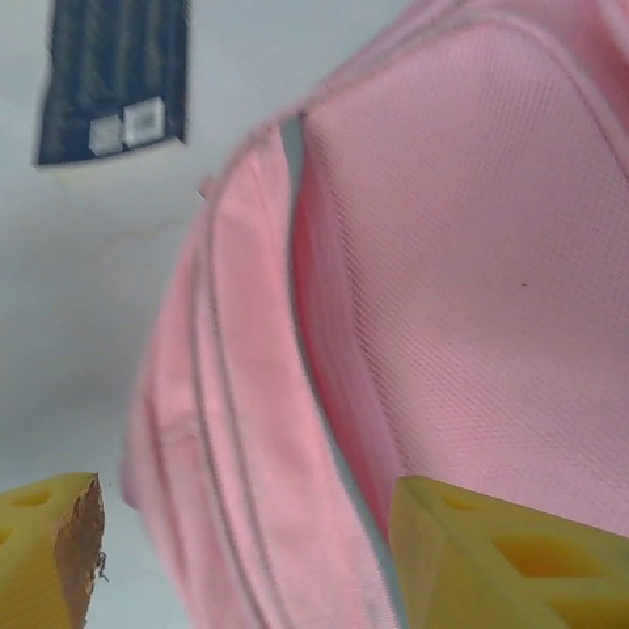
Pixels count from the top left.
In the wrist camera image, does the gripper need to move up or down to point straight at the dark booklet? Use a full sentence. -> In the camera picture, the vertical way to aim at the dark booklet is up.
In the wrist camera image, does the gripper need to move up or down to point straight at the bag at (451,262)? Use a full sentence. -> In the camera picture, the vertical way to aim at the bag is up.
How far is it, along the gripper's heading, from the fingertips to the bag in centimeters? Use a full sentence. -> The bag lies ahead of the gripper tips, along the gripper axis, by 7.8 cm.
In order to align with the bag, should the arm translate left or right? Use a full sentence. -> From the hand's current position, the bag is to the right.
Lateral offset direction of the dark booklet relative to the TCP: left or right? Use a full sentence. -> In the photo, the dark booklet is found to the left of the gripper.
